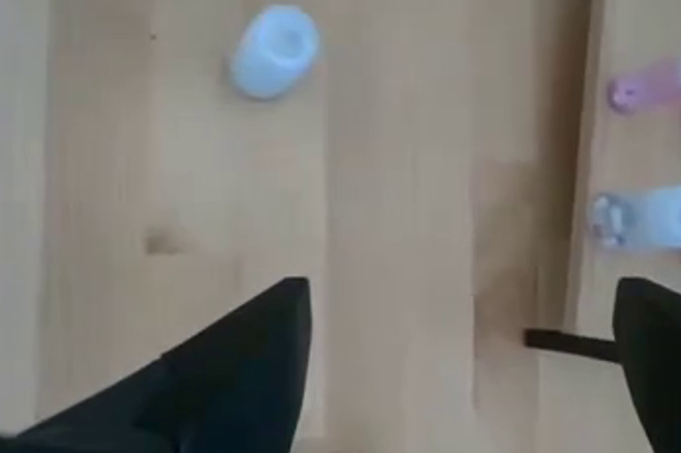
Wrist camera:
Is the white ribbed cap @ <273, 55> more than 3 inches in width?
no
